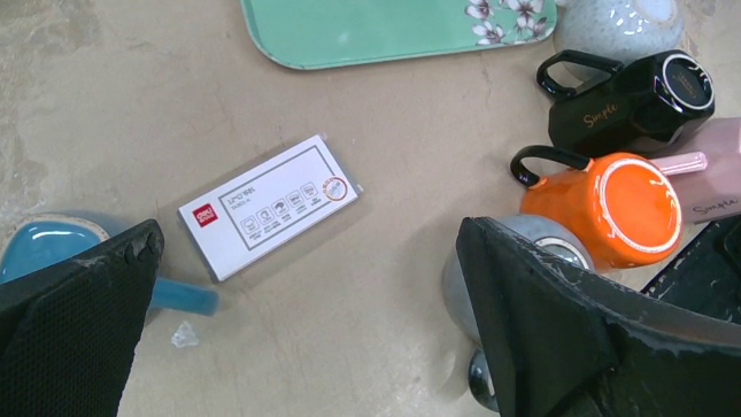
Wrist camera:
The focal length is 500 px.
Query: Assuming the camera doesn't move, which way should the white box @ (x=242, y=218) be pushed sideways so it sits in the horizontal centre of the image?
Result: Right
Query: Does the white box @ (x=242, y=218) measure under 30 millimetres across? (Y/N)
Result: N
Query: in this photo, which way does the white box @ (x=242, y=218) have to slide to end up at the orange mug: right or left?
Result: Right
